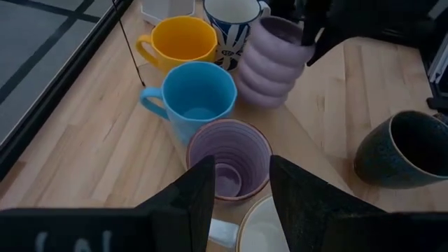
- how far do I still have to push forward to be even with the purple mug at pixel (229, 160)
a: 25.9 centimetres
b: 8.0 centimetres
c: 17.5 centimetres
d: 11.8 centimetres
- c
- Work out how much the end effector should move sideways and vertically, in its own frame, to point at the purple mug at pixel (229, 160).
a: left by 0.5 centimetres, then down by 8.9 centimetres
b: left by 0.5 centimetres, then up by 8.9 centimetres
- a
